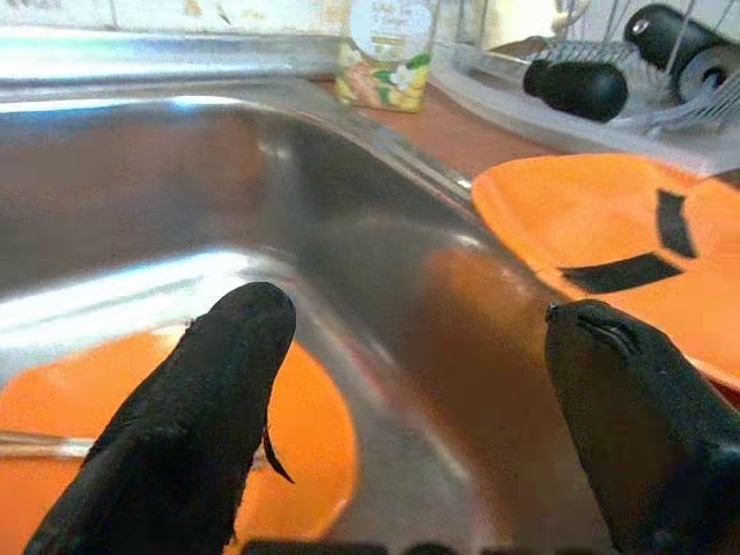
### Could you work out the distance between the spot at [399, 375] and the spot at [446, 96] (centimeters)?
~28.2 centimeters

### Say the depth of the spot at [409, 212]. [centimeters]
~29.8 centimeters

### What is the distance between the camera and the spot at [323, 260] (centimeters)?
~39.1 centimeters

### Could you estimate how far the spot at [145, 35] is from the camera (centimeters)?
~37.7 centimeters

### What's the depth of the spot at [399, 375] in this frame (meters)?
~0.336 meters

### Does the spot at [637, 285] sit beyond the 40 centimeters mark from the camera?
no

